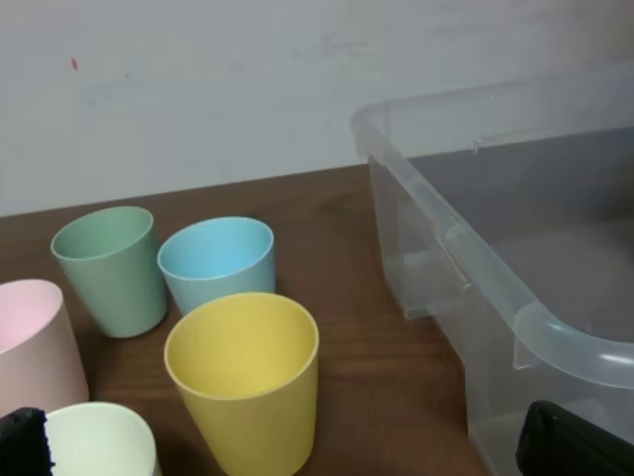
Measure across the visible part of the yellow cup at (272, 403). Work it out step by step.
Physical span: about 10.0 cm
Edge pixels: (217, 299), (303, 463)
Span in the image = sqrt((303 - 217)^2 + (463 - 299)^2) = 185 px
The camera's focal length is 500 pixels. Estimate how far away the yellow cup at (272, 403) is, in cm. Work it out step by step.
Distance from the camera = focal length * physical span / span in the image = 500 * 10.0 / 185 = 27.0 cm
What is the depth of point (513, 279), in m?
0.176
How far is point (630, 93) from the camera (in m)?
0.367
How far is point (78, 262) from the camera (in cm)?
33.7
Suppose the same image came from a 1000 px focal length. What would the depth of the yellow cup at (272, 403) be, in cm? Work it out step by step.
Distance from the camera = focal length * physical span / span in the image = 1000 * 10.0 / 185 = 54.1 cm
